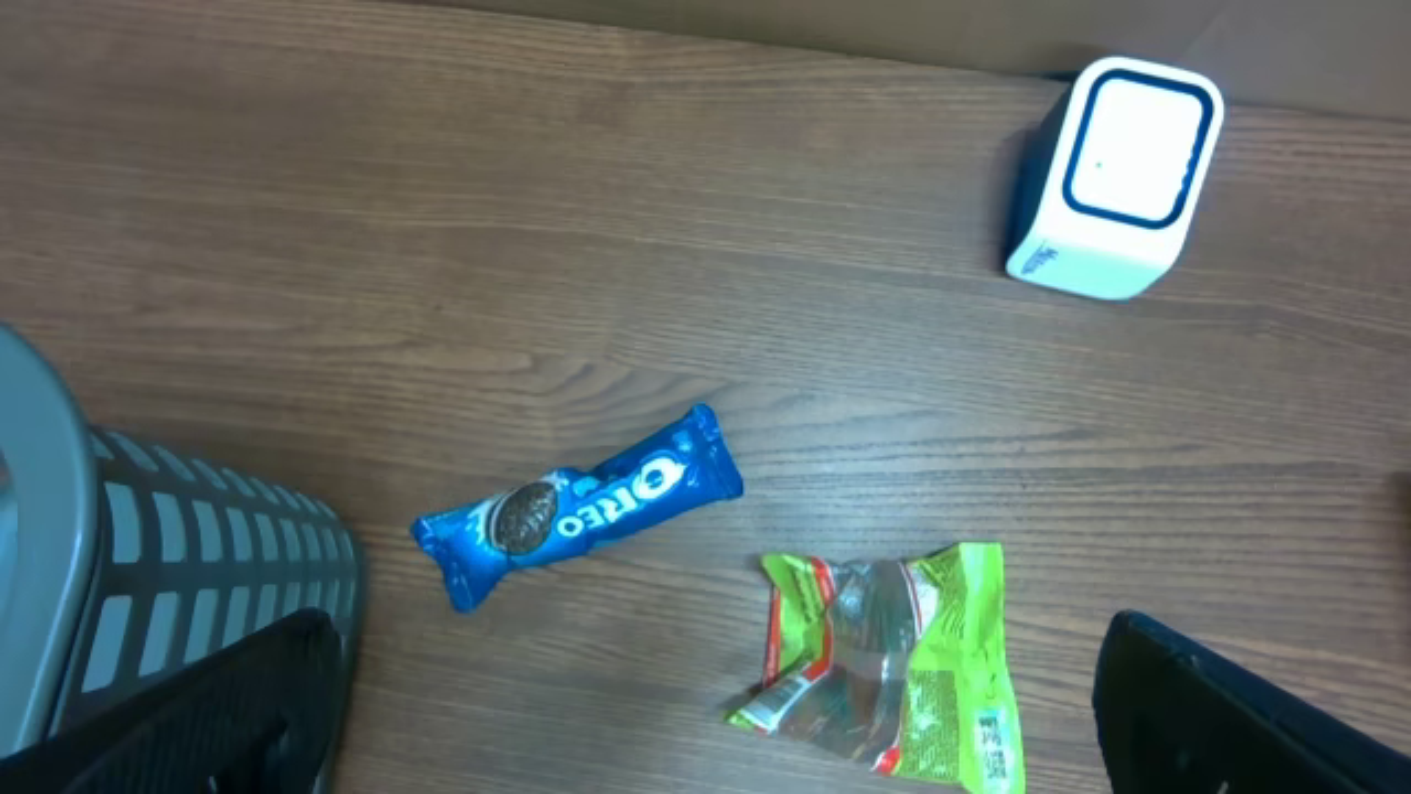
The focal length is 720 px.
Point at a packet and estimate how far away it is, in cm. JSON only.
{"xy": [889, 691], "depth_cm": 38.6}
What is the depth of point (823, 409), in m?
0.467
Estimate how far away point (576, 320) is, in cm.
47.7
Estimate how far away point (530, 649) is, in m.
0.438
